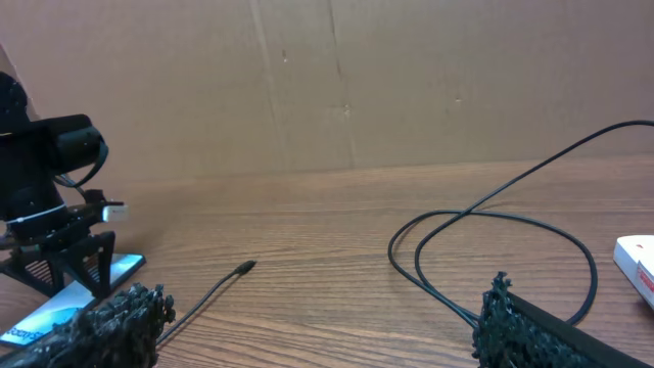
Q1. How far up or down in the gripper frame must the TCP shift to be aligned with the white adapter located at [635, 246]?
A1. 11.2 cm down

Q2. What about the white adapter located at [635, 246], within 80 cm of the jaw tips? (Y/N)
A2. Y

